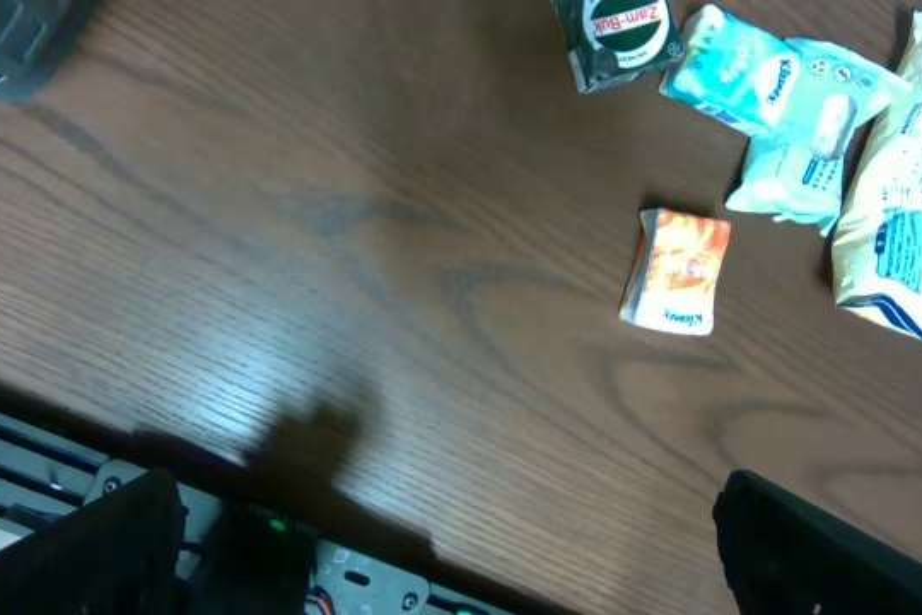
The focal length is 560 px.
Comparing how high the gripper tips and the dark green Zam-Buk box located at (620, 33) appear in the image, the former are lower.
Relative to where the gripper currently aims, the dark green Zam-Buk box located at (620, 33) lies 4.1 inches right and 3.0 inches up.
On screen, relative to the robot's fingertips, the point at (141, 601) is lower.
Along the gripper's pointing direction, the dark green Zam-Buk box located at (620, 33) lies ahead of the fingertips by 11.7 inches.
